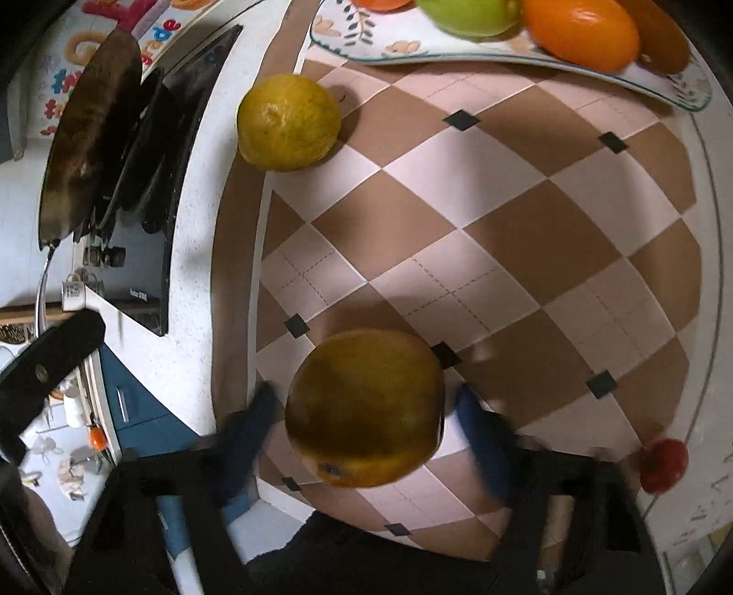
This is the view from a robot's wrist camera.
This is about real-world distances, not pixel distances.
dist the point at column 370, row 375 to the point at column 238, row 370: 14.0 cm
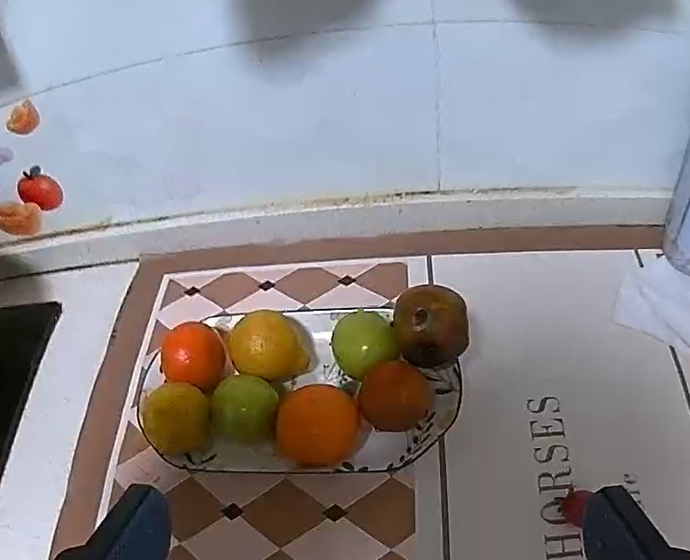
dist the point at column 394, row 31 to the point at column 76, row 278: 46.9 cm
